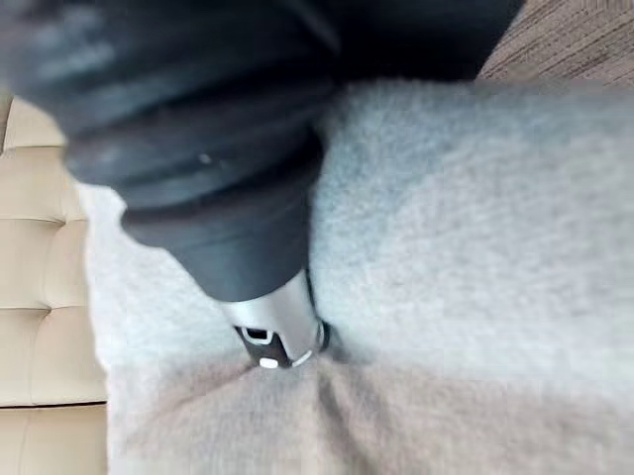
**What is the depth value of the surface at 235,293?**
7.6 centimeters

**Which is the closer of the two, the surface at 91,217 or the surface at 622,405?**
the surface at 622,405

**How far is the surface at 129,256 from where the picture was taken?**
9.0 centimeters

